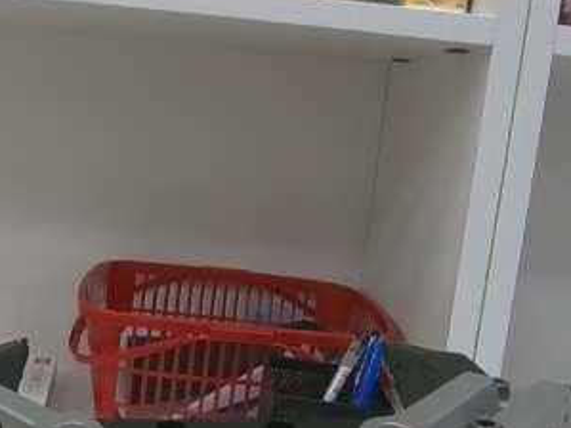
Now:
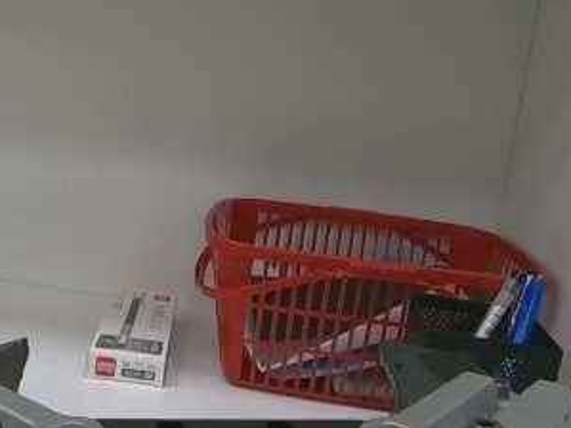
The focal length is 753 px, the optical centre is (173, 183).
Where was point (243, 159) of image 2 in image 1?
[120, 222]
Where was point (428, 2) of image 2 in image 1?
[289, 74]
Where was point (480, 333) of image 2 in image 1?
[328, 394]
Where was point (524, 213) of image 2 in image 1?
[378, 271]
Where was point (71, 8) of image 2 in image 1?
out of view
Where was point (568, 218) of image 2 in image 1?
[411, 279]
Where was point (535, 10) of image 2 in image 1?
[385, 82]
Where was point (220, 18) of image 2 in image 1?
[96, 87]
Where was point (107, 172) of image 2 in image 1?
out of view
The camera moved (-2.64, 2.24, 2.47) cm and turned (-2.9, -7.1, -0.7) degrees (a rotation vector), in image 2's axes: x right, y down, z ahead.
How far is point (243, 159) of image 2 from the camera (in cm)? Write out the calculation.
Match in image 1: (120, 222)
Lens distortion: small
Without the rotation = (120, 222) rotated by (2.9, 7.1, 0.7) degrees = (213, 184)
Disparity in x = 213 - 243 = -30 px
Pixels from centre = 213 - 173 = 40 px
Depth = (focal length × move right - pixels from centre × move ahead) / disparity = (753 × (-2.64) - 40 × 2.47) / (-30) = (-1987.92 - 98.8) / (-30) = -2086.72 / (-30) = 69.6 cm
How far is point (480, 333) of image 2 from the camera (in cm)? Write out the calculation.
Match in image 1: (328, 394)
Lens distortion: small
Without the rotation = (328, 394) rotated by (2.9, 7.1, 0.7) degrees = (423, 362)
Disparity in x = 423 - 480 = -57 px
Pixels from centre = 423 - 173 = 250 px
Depth = (focal length × move right - pixels from centre × move ahead) / disparity = (753 × (-2.64) - 250 × 2.47) / (-57) = (-1987.92 - 617.5) / (-57) = -2605.42 / (-57) = 45.7 cm
